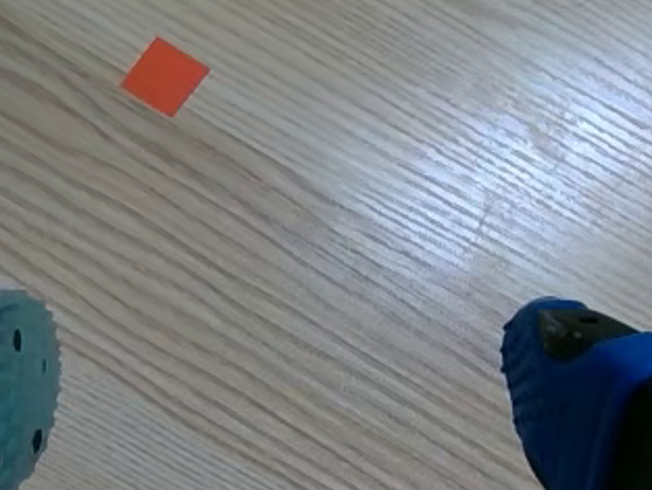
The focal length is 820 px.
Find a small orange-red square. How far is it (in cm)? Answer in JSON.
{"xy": [165, 78], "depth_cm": 25.4}
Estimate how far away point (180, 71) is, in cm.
25.5
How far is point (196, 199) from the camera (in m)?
0.25
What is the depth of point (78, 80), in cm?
24.9
